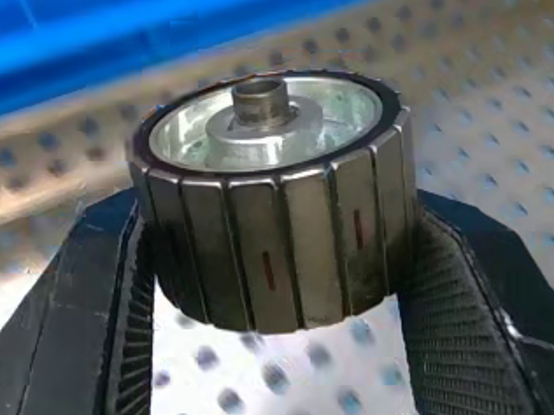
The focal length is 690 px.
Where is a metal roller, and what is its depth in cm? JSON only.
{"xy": [274, 181], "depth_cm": 7.5}
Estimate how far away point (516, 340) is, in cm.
6.3
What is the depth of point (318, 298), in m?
0.081
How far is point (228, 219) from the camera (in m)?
0.078
